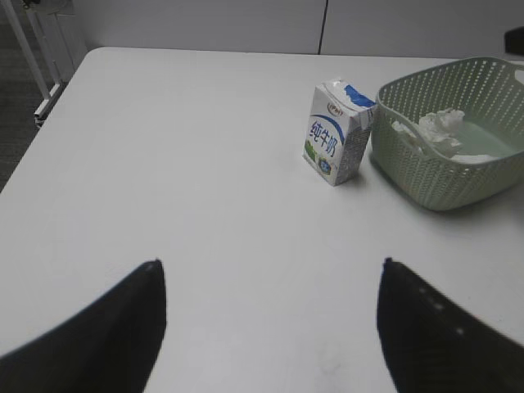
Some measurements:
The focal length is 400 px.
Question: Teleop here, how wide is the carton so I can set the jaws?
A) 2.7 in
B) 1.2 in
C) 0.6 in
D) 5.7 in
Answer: A)

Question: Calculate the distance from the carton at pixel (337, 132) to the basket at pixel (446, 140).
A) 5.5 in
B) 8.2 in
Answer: A)

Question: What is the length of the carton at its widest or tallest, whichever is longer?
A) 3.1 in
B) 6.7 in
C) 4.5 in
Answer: C)

